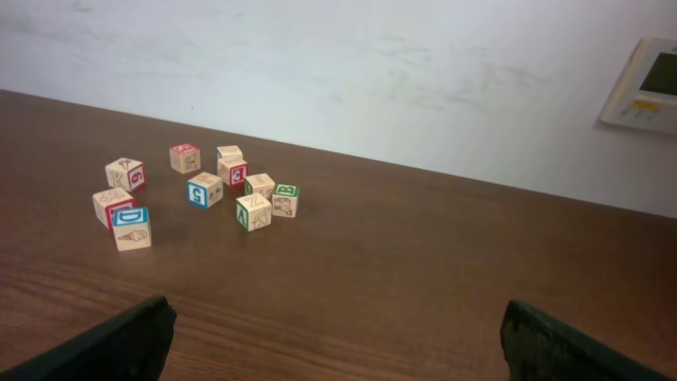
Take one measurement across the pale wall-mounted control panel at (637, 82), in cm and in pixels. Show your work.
True span ≈ 12.4 cm
Opposite edges: (637, 44), (637, 128)
Span in the image = 128 - 44 = 84 px
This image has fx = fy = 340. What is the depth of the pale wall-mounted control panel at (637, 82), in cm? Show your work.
Distance from the camera = focal length × true span / span in the image = 340 × 12.4 / 84 = 50.2 cm
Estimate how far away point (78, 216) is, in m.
0.376
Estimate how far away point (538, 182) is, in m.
0.605
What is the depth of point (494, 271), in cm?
39.7
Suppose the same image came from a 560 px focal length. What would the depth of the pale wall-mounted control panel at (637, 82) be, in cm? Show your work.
Distance from the camera = focal length × true span / span in the image = 560 × 12.4 / 84 = 82.7 cm
